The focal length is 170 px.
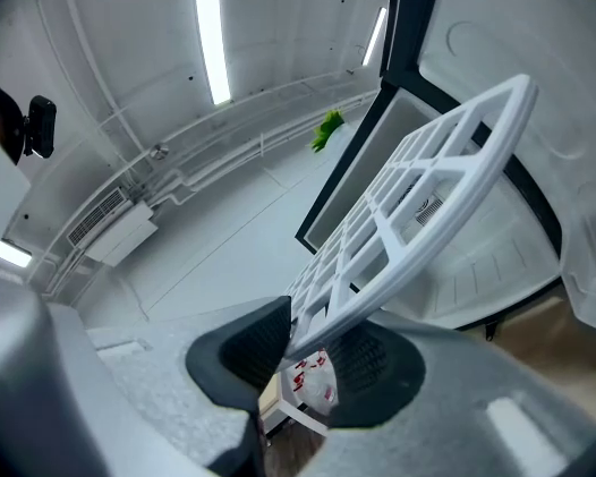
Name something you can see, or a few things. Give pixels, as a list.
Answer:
- shelf (417, 209)

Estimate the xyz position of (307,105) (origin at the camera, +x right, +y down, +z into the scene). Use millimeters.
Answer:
(148, -2562, 2741)

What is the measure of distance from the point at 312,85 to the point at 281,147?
5.751ft

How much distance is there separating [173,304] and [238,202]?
1.62 metres

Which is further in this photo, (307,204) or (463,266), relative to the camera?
(307,204)

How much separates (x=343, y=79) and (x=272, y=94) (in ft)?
6.86

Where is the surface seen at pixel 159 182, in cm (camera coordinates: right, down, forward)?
(-171.0, -62.0, 173.1)

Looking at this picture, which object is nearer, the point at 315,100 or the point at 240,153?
the point at 240,153

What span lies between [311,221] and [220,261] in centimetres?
205.0

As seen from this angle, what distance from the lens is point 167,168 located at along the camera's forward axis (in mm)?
1853

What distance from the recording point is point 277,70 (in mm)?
2213

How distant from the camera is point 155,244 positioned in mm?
2083

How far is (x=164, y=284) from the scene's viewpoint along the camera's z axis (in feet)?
6.40

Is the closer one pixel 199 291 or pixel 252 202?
pixel 199 291

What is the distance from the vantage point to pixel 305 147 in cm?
288.5

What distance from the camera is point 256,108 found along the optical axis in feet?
7.87

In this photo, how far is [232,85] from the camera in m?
1.97

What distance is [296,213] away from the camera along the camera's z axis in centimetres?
245.5
